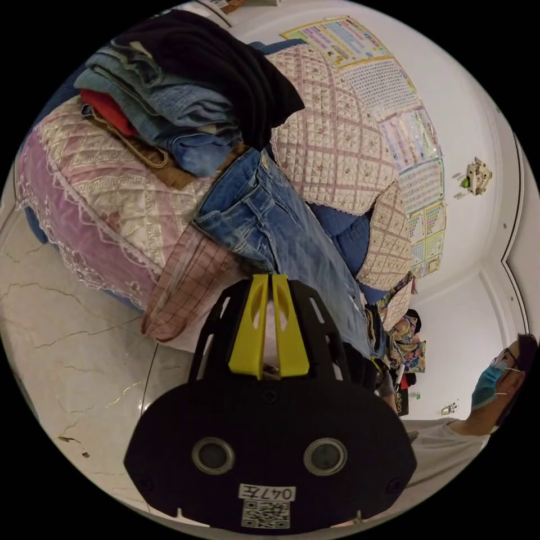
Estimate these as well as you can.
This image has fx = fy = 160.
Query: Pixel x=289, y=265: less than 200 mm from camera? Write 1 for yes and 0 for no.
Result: 0
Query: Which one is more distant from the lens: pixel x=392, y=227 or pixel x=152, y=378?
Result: Pixel x=392, y=227
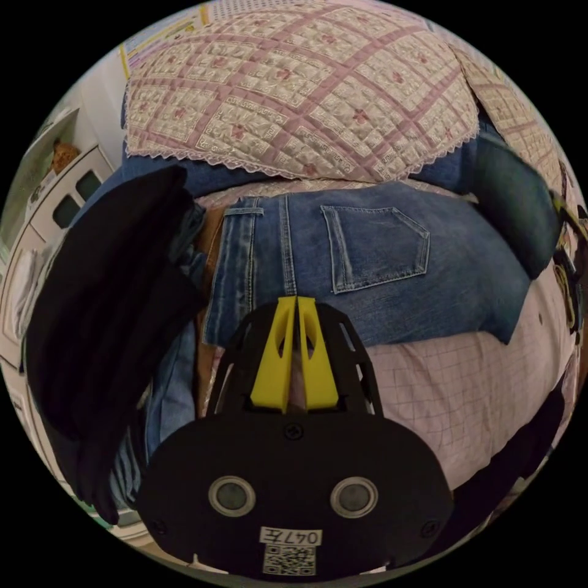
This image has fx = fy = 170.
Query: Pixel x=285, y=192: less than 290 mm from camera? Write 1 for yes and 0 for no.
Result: 0
